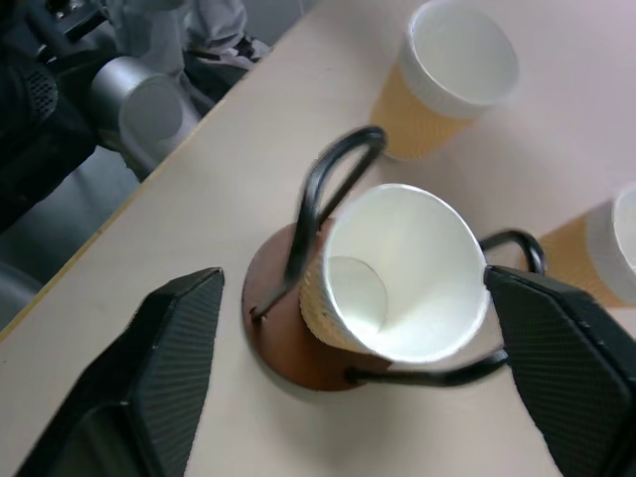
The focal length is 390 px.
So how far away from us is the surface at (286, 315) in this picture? 23.2 cm.
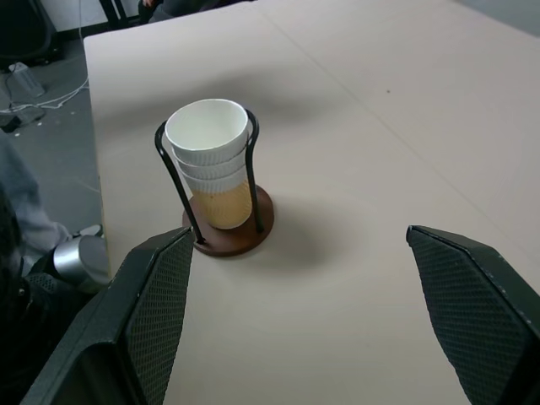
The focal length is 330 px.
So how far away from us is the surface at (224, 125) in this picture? 29.7 cm.
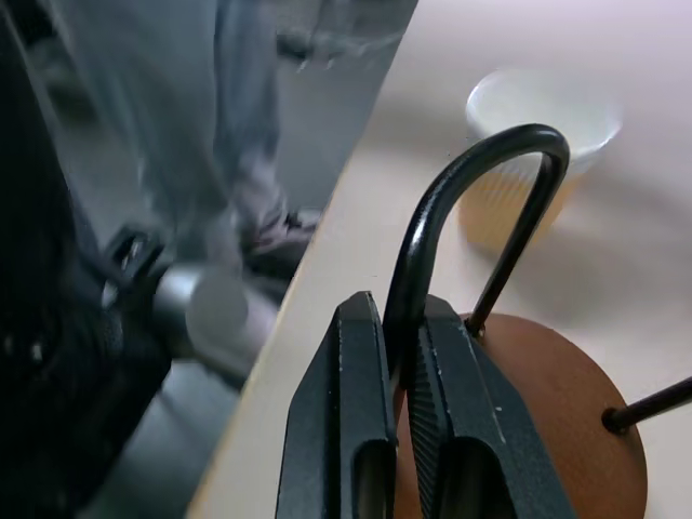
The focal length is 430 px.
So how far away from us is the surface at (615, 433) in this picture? 14.6 cm.
